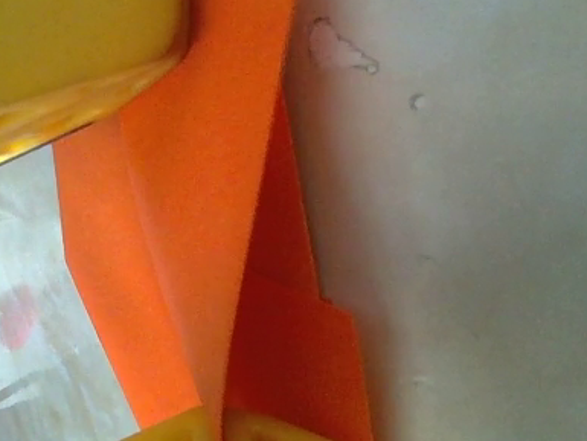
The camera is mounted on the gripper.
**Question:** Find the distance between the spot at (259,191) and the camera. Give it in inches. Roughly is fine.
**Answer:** About 3 in from the camera.

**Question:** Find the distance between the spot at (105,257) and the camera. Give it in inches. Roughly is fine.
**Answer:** About 5 in from the camera.

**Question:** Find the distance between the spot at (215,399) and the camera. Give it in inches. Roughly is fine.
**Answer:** About 3 in from the camera.

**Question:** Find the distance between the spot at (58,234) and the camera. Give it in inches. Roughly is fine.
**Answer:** About 6 in from the camera.

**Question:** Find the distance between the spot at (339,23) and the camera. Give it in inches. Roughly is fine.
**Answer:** About 3 in from the camera.

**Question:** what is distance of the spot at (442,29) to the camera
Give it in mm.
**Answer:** Around 63 mm.

